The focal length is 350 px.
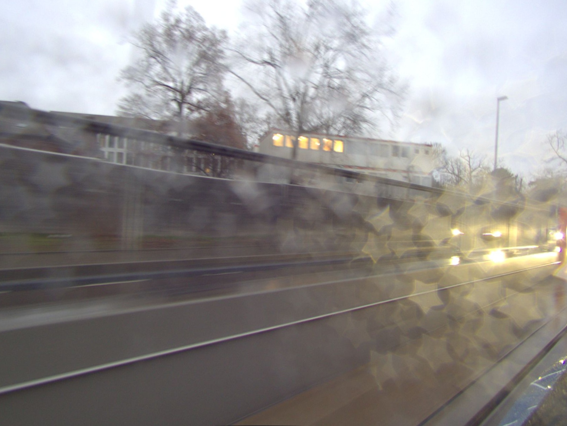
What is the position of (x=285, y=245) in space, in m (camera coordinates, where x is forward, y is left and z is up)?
(12.25, -0.07, -1.07)

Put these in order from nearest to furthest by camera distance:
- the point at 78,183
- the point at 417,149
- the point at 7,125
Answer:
the point at 78,183, the point at 7,125, the point at 417,149

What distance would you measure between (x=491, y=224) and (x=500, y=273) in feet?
2.75

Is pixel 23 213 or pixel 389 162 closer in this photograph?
pixel 23 213

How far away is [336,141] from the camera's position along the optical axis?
36.2 m

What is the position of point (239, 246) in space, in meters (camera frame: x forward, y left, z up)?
(11.01, 1.39, -1.02)

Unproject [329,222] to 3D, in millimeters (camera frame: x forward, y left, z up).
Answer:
(16630, -2146, -423)

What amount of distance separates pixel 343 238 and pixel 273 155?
708 inches

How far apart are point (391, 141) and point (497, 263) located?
31402mm

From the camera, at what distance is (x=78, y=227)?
9238 mm

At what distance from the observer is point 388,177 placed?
3557 cm

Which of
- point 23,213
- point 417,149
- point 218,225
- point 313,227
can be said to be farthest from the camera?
point 417,149

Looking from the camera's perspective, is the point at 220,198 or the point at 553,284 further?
the point at 220,198

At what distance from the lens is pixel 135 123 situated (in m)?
8.57

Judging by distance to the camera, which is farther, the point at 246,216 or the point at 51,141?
the point at 51,141

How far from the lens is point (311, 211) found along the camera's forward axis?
15771 millimetres

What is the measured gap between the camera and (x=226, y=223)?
41.6ft

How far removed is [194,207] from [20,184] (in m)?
4.95

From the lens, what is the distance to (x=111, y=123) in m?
1.94

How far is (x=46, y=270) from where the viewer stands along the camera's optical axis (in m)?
6.02

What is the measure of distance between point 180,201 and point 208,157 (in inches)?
1244

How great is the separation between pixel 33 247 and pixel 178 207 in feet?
14.6

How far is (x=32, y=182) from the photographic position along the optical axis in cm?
856
